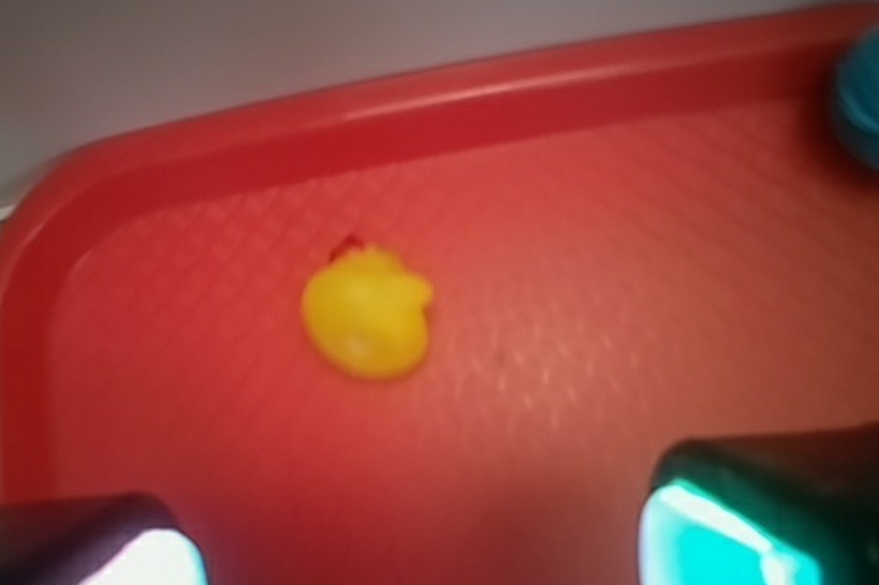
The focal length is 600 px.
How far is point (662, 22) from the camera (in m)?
0.159
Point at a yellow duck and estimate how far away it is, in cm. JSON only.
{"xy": [361, 307], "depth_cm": 14.5}
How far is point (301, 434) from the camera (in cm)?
15.9
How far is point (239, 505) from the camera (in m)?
0.157
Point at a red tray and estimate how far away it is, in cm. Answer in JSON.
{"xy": [637, 219], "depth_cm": 16.3}
